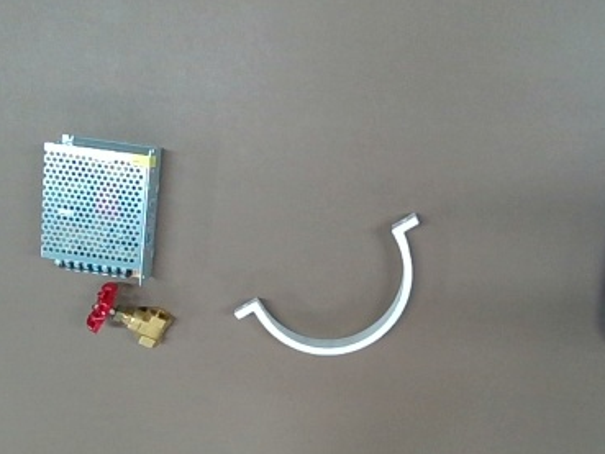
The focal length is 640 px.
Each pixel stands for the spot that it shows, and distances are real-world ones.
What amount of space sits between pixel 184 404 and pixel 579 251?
42.8cm

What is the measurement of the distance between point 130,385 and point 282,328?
17.8 cm

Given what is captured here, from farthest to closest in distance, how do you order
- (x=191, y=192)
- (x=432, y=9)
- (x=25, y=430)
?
(x=25, y=430), (x=191, y=192), (x=432, y=9)

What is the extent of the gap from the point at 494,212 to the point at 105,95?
386mm

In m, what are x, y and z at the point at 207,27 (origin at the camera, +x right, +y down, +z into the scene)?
(-0.087, -0.183, 0.597)

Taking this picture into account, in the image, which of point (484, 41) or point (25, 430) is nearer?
point (484, 41)

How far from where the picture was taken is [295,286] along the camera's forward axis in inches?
24.87

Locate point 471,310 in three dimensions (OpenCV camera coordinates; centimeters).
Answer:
(16.8, 8.3, 62.3)

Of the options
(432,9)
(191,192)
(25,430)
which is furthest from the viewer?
(25,430)

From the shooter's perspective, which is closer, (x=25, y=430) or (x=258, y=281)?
(x=258, y=281)

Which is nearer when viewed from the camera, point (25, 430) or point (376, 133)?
point (376, 133)

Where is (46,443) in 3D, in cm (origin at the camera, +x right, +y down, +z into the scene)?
(-27.7, 23.5, 67.9)

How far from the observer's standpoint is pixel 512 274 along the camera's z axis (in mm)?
615

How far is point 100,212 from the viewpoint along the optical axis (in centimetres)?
59.7

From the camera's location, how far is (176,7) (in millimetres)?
596

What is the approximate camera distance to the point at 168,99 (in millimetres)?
610

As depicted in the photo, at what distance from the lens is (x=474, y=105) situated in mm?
592

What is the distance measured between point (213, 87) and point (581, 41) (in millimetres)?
337

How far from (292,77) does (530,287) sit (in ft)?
1.002

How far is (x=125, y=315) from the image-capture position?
627 millimetres

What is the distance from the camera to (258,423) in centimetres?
65.8

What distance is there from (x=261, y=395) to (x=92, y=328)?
183 mm

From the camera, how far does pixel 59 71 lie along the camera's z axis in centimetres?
61.3
